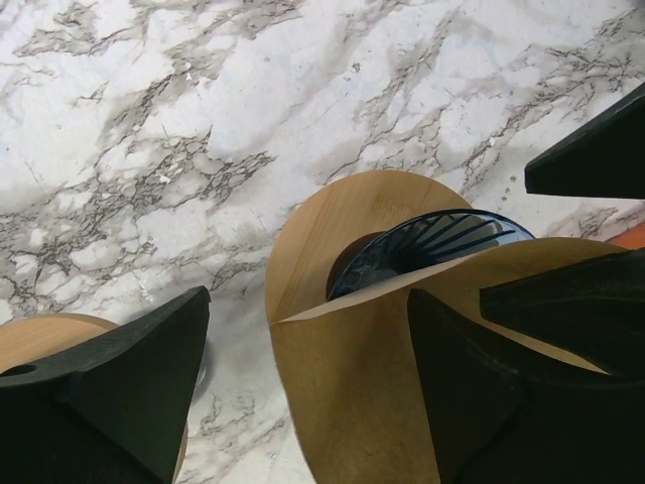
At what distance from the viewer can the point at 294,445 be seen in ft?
1.11

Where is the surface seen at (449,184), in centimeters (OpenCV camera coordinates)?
(10.7, -5.4, 34.2)

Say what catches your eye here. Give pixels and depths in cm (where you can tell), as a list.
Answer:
- dripper (443, 237): 14.4 cm
- coffee filter (373, 394)

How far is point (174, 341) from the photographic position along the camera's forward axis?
114 mm

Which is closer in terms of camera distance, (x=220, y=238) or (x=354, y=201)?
(x=354, y=201)

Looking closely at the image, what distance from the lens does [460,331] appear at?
98mm

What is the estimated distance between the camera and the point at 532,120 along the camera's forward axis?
0.35 meters

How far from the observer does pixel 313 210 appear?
0.628 ft

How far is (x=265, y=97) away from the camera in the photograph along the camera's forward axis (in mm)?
328

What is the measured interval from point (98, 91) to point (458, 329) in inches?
13.52

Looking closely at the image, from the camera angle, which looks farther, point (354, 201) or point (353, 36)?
point (353, 36)

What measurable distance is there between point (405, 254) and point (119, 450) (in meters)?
0.10

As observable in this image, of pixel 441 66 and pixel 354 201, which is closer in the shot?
pixel 354 201

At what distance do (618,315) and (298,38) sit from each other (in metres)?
0.32

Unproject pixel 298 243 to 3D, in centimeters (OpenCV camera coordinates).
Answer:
(-1.3, -0.2, 19.1)

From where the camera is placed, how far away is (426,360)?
0.401ft

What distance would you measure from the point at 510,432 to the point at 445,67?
337mm

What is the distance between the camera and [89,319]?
0.19m
